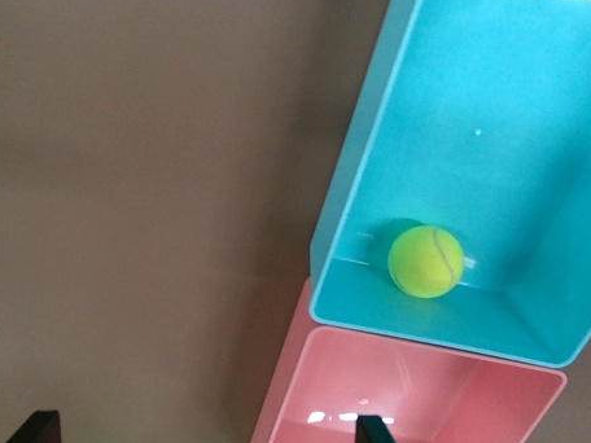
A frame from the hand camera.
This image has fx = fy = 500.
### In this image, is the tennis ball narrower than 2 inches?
Nope

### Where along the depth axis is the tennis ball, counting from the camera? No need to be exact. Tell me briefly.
Estimated at 17 inches.

